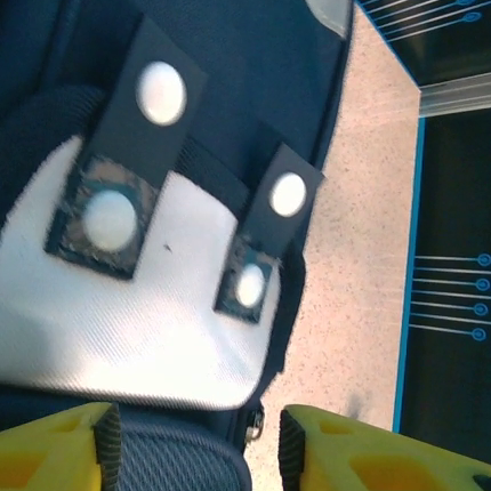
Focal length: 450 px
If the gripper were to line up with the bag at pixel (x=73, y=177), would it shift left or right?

left

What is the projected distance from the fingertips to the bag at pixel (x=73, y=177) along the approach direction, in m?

0.04m

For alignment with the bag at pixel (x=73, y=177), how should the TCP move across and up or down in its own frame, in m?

left by 0.03m, up by 0.04m

